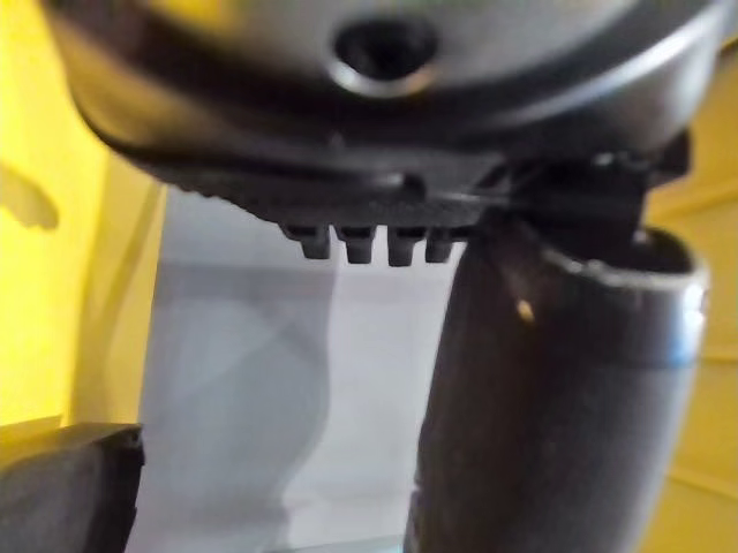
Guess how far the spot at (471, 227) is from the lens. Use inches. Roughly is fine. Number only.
3
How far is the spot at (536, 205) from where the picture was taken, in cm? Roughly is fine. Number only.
6
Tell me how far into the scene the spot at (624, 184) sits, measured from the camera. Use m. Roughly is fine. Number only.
0.05
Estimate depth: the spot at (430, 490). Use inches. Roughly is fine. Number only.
3
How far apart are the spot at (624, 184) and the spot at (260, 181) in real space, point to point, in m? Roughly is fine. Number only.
0.06
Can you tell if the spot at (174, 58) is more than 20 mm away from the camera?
Yes.
